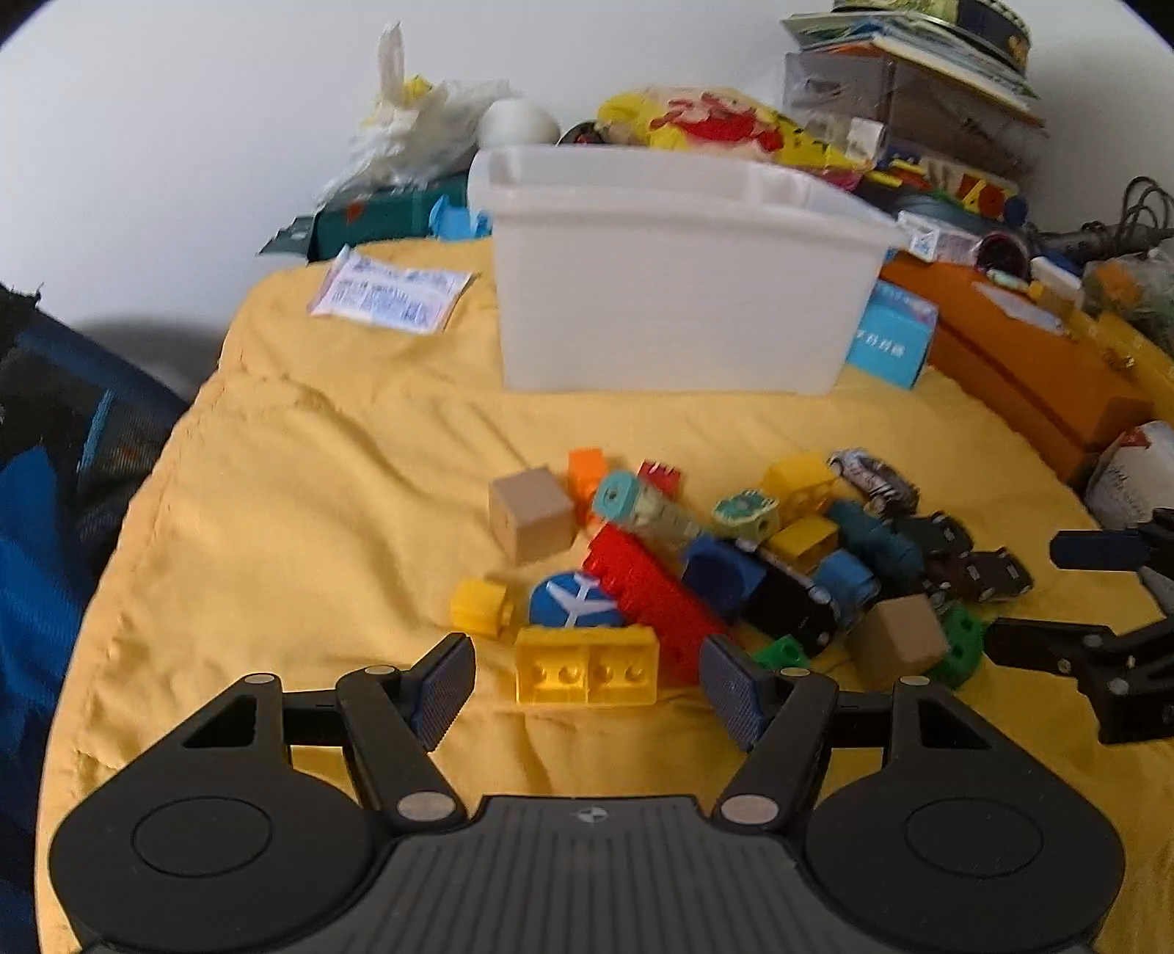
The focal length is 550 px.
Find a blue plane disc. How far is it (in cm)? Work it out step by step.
Position in the image: (577, 602)
Edges: (528, 599), (613, 599)
Apparent span = 613 − 528 = 85 px
Actual span ≈ 3.3 cm
Distance from the camera = focal length × actual span ÷ apparent span = 550 × 3.3 ÷ 85 = 21.4 cm
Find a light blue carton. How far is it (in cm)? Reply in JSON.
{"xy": [892, 342], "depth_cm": 36.8}
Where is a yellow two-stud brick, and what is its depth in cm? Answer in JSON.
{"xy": [588, 665], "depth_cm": 17.8}
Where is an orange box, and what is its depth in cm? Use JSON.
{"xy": [1028, 368], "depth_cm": 31.7}
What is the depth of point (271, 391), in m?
0.292
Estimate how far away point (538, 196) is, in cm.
22.2
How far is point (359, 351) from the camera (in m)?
0.335
